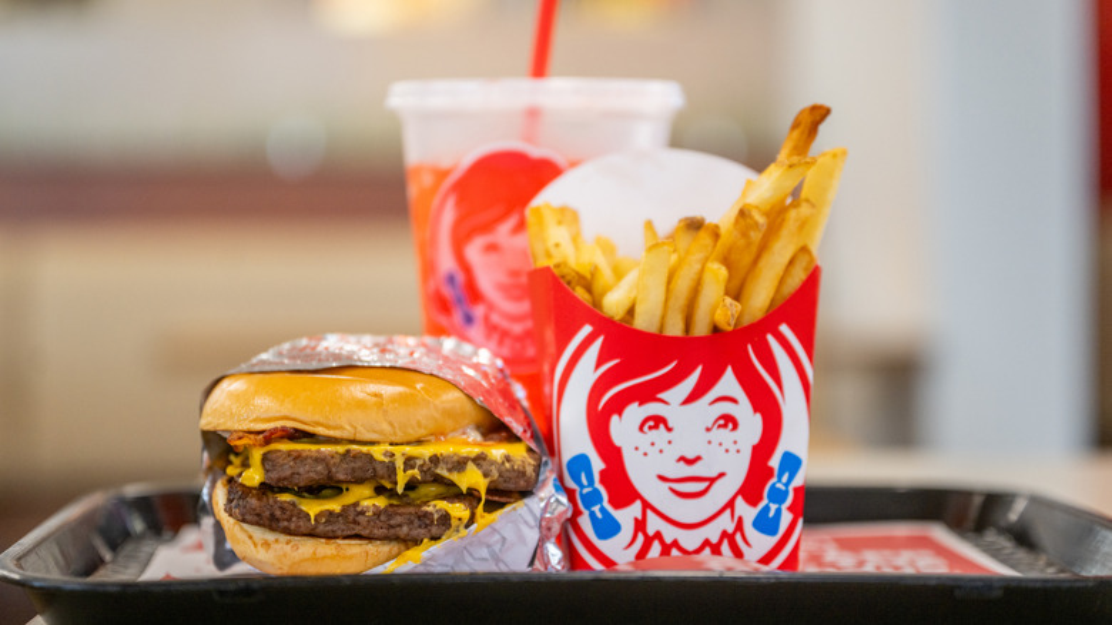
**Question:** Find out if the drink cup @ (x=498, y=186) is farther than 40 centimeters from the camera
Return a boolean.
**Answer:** true

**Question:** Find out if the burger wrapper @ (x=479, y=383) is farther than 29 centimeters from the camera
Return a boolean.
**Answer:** true

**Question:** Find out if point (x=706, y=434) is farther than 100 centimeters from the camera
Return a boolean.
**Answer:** false

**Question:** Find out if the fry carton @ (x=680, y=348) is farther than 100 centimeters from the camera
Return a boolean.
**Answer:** false

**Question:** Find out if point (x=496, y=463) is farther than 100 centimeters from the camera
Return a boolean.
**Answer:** false

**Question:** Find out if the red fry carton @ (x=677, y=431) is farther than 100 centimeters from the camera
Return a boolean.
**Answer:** false

